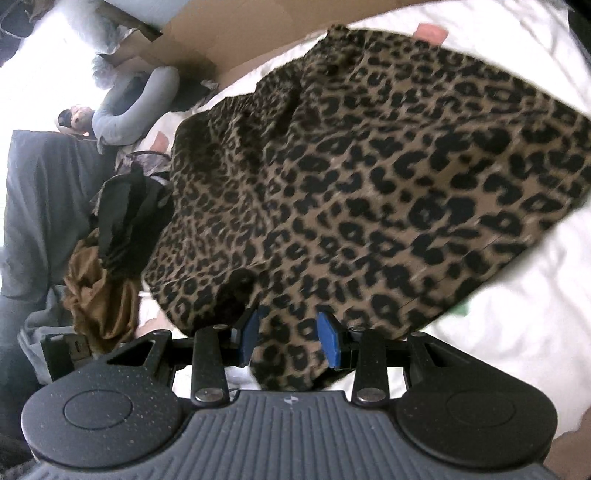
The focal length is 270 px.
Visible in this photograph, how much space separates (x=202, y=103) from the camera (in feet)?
1.904

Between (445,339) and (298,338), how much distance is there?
121mm

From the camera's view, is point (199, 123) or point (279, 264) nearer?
point (279, 264)

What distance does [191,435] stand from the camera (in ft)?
0.137

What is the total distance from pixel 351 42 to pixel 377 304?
325mm

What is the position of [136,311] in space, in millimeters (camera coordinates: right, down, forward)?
(-297, 130, 458)

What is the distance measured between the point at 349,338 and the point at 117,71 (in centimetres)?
91.7

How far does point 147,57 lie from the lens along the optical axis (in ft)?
1.780

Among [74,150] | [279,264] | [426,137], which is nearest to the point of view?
[426,137]

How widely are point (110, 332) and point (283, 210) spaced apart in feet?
1.464

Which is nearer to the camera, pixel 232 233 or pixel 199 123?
pixel 232 233

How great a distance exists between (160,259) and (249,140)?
0.247 m

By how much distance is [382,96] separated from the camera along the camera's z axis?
24.0 cm

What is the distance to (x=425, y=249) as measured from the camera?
0.593 feet

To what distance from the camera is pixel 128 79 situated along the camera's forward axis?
0.603 m

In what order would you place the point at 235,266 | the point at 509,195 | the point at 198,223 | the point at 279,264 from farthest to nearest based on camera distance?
the point at 198,223 → the point at 235,266 → the point at 279,264 → the point at 509,195

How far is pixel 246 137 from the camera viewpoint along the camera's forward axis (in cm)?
35.4

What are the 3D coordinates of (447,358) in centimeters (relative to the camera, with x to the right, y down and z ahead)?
(4.7, 3.5, 6.8)

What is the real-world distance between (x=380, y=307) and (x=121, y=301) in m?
0.482

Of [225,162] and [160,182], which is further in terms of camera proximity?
[160,182]

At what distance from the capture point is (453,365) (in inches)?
2.57

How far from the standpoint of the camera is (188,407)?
4.9 cm

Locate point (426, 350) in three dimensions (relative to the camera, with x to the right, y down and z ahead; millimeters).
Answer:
(41, 32, 70)
